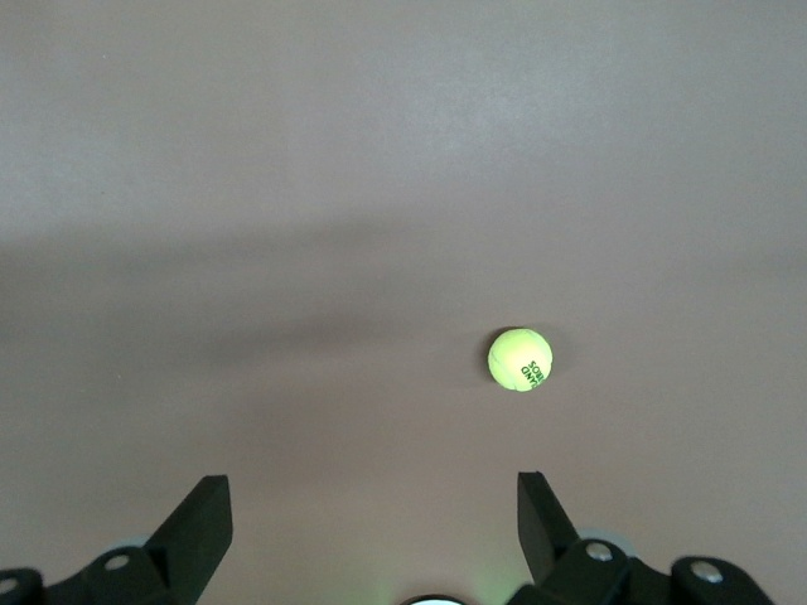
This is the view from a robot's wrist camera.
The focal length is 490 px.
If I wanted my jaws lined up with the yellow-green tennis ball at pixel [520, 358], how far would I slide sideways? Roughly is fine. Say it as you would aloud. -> Thirteen centimetres right.
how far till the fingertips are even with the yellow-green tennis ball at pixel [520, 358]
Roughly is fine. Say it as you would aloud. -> Thirty-five centimetres.
